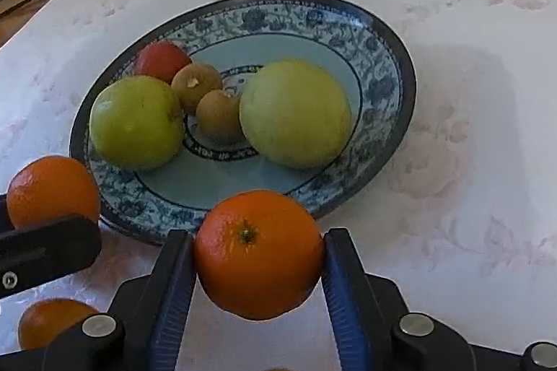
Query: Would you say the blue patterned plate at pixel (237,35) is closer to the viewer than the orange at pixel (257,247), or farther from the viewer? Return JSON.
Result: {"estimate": "farther"}
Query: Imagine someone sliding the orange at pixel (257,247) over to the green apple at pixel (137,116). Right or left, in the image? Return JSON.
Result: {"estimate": "left"}
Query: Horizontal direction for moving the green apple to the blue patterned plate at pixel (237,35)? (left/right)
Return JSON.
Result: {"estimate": "right"}
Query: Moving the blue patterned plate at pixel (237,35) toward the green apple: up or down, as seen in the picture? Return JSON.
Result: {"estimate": "down"}
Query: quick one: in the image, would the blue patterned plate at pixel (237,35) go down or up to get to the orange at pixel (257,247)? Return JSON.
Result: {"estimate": "down"}
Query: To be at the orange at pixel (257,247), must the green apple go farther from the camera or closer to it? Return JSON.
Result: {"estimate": "closer"}
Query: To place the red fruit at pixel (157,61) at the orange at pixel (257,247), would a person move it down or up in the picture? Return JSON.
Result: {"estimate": "down"}
